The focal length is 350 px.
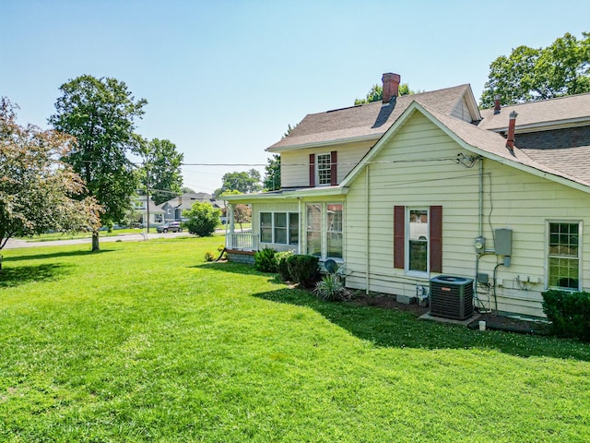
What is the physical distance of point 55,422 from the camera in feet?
13.3

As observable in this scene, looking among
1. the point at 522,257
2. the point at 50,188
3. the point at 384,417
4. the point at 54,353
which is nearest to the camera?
the point at 384,417

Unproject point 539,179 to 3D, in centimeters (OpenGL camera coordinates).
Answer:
(508, 87, -734)

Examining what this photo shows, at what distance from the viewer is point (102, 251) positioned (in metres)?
24.0

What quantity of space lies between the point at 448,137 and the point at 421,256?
300cm

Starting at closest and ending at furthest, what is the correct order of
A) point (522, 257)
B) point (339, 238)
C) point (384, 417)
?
point (384, 417), point (522, 257), point (339, 238)

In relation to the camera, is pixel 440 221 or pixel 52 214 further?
pixel 52 214

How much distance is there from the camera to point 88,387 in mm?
4871

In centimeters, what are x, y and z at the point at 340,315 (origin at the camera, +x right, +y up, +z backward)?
(104, -213, -805)

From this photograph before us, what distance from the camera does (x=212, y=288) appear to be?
428 inches

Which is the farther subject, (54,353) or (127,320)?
(127,320)

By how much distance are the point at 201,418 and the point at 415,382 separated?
8.95ft

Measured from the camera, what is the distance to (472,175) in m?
8.22

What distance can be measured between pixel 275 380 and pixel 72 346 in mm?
4112

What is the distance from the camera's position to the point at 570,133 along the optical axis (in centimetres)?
996

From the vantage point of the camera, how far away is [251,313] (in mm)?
8078

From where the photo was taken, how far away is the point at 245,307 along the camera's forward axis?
28.2 ft

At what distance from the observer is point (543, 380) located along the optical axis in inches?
182

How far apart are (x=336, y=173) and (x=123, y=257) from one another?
41.8 feet

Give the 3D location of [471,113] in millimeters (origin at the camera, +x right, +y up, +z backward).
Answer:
(7589, 4617, -15180)

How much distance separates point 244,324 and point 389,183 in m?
5.33

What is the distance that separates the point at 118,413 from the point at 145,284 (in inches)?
319

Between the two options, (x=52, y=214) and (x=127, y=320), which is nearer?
(x=127, y=320)
